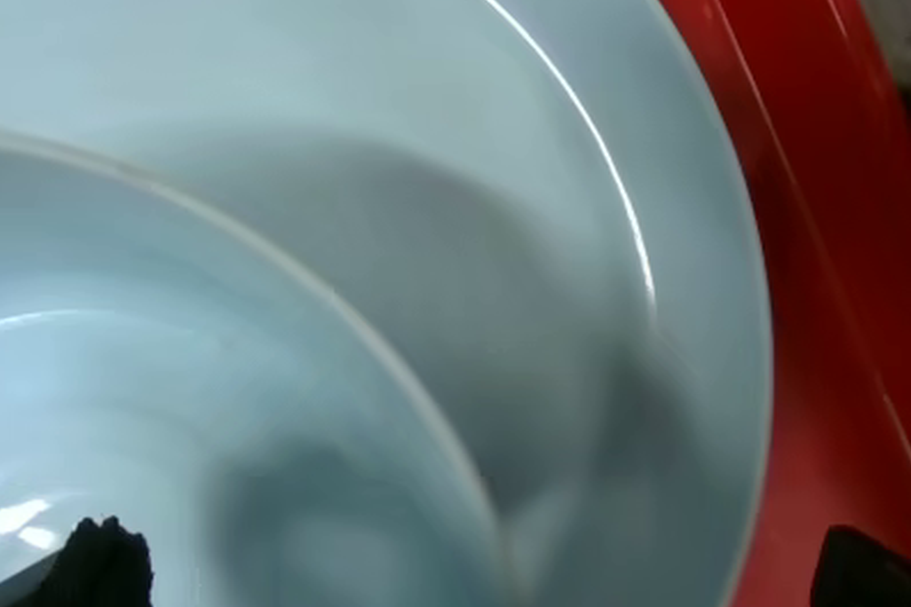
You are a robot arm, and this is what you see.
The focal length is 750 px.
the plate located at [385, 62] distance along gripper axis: 5 cm
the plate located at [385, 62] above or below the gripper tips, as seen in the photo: above
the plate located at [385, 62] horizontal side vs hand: left
